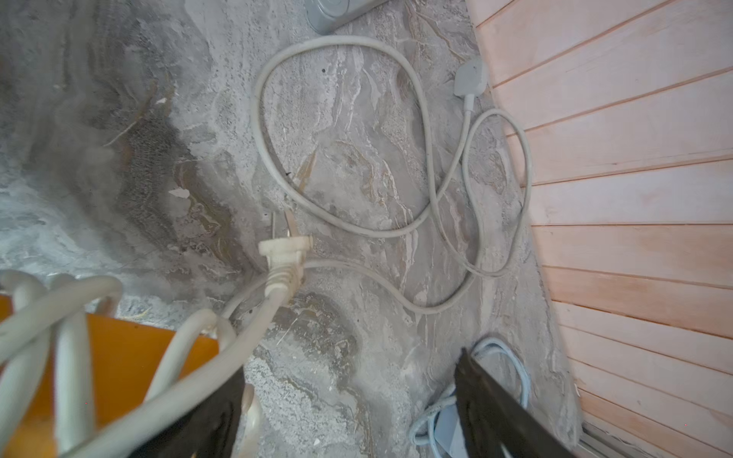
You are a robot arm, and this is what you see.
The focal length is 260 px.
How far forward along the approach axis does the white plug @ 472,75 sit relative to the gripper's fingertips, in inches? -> roughly 10.5 in
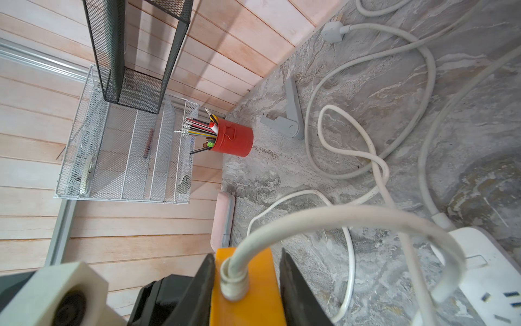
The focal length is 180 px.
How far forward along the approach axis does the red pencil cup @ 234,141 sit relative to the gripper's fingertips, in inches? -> roughly 16.7 in
